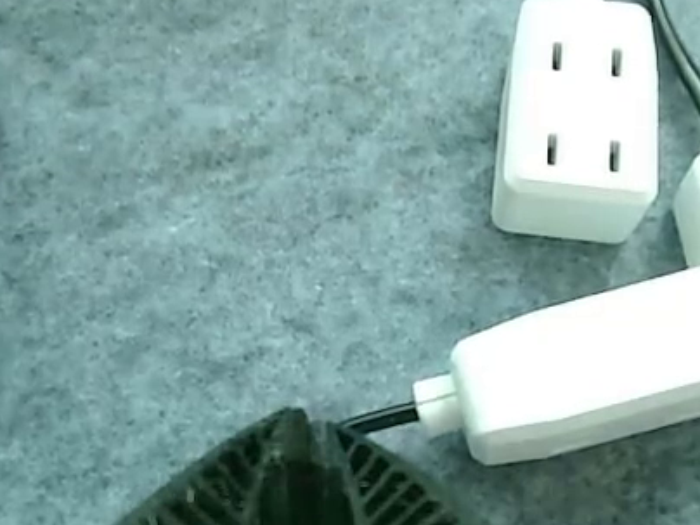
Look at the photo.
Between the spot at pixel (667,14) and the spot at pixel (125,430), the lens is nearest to the spot at pixel (125,430).
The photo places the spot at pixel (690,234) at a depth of 0.156 meters.
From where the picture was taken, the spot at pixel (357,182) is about 0.174 meters away.
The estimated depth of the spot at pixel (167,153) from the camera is 0.180 meters.
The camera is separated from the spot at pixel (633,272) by 0.161 meters.
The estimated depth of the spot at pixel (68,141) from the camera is 0.183 meters.
